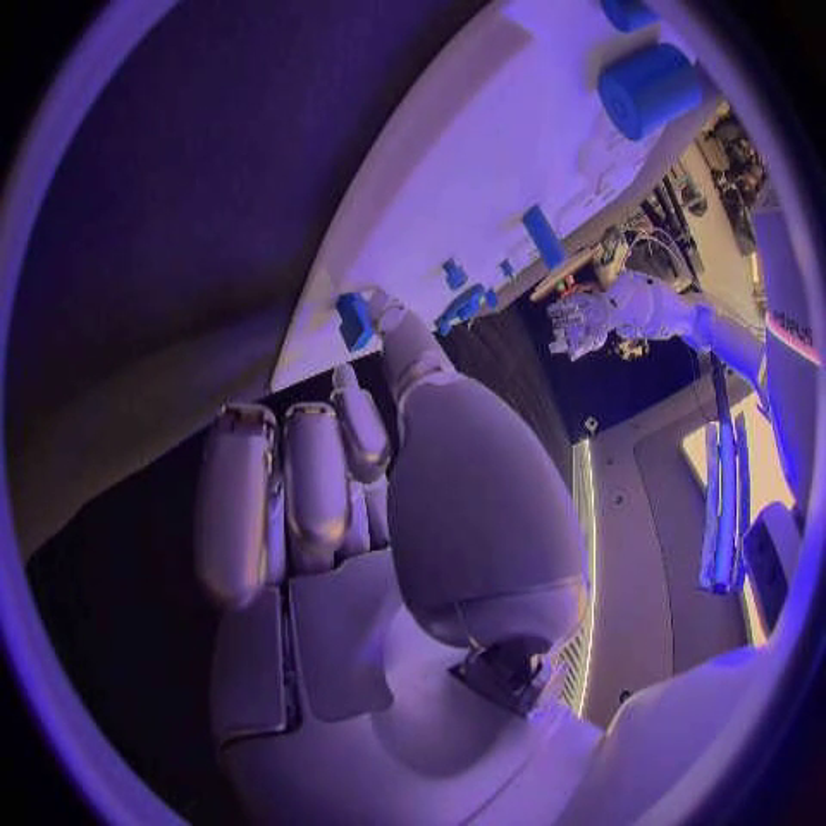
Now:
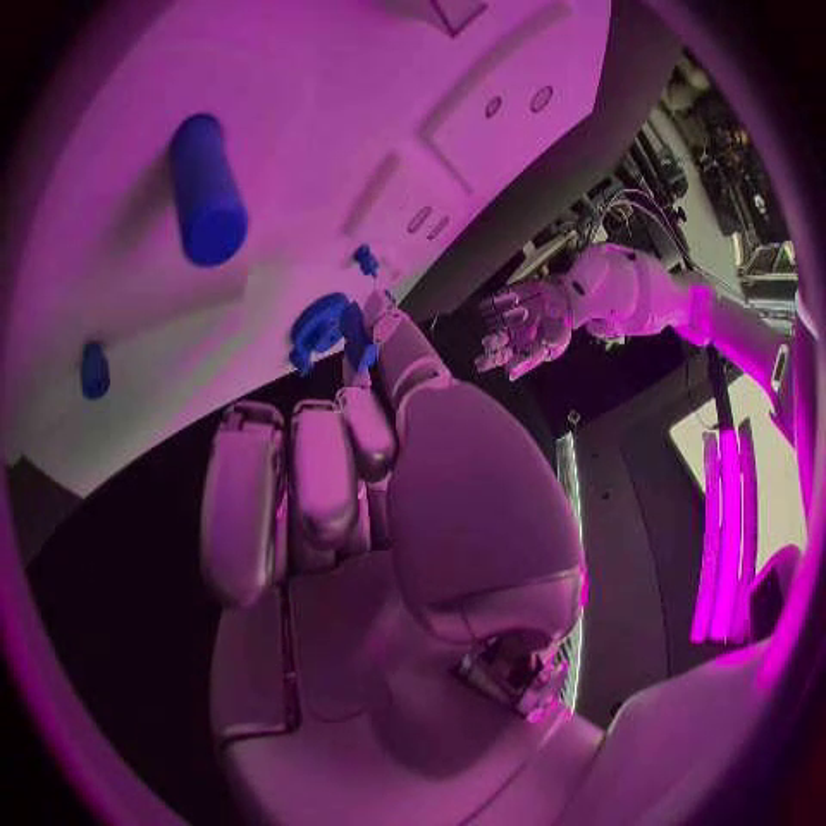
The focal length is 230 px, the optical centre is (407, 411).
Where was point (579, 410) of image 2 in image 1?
[596, 417]
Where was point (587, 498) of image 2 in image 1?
[601, 501]
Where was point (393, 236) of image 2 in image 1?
[522, 257]
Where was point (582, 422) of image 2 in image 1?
[598, 429]
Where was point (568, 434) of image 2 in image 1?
[585, 440]
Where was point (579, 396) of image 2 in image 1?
[595, 405]
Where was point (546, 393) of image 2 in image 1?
[565, 398]
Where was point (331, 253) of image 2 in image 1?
[497, 260]
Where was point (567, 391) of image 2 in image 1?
[585, 398]
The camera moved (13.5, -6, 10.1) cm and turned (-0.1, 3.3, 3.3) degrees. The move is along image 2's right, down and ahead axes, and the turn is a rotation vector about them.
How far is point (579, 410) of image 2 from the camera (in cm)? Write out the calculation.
Match in image 1: (596, 417)
Lens distortion: too large to triangulate
Depth ≈ 236.6 cm
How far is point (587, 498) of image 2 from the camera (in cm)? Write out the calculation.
Match in image 1: (601, 501)
Lens distortion: too large to triangulate
Depth ≈ 184.0 cm
